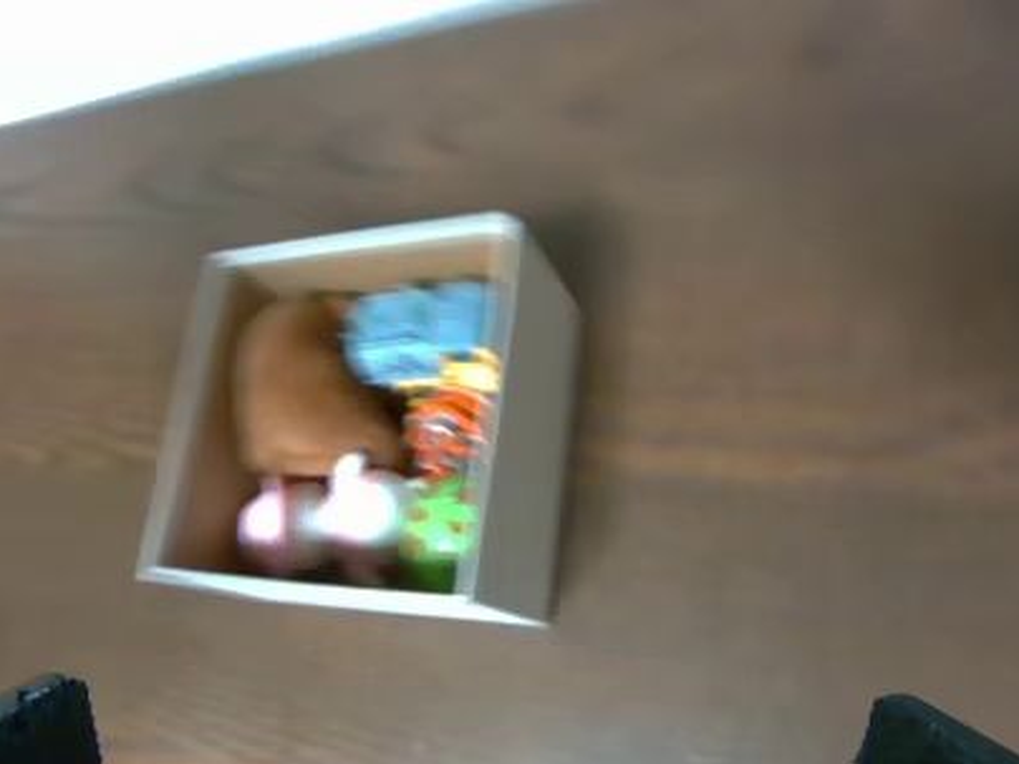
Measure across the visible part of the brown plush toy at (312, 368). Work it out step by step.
Actual size ≈ 10.1 cm
Endpoints: (305, 299), (324, 475)
Size in the image = √((324 - 305)² + (475 - 299)²) = 177 px
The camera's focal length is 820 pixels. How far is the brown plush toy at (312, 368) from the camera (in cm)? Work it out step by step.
Depth = focal length · actual size / size in the image = 820 · 10.1 / 177 = 46.8 cm
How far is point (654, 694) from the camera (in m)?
0.399
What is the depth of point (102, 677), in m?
0.543
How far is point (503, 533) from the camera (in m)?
0.374
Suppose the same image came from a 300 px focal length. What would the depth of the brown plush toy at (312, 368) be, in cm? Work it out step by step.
Depth = focal length · actual size / size in the image = 300 · 10.1 / 177 = 17.1 cm
